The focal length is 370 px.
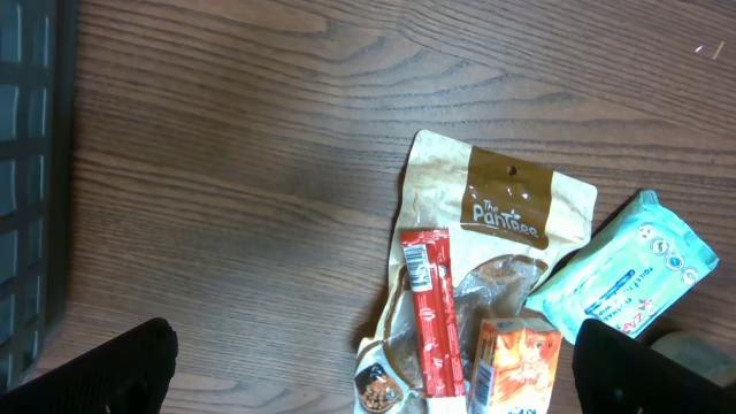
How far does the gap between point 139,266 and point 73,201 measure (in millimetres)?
61

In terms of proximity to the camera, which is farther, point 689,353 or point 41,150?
point 689,353

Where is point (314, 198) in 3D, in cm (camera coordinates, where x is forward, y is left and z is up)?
(27.3, 4.0, 0.7)

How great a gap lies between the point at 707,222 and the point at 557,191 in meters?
0.150

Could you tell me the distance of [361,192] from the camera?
0.276 metres

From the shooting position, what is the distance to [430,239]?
0.855 feet

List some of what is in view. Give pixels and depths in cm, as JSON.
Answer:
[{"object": "pouch", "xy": [506, 213], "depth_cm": 26.9}]

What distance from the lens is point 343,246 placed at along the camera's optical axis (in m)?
0.284

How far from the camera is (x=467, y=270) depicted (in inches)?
10.89

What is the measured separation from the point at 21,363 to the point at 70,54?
0.616 ft

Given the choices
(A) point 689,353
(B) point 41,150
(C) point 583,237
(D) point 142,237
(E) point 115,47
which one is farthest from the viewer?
(A) point 689,353

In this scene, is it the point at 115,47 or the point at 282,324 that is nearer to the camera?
the point at 115,47

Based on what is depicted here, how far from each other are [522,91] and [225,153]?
0.713 ft

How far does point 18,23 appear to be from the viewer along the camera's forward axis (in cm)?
17.4

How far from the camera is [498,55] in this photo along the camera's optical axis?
26.5 cm

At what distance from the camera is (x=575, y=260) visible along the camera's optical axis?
0.965ft

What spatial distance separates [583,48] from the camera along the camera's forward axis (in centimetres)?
27.0

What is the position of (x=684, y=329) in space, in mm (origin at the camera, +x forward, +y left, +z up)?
(339, -289, -111)
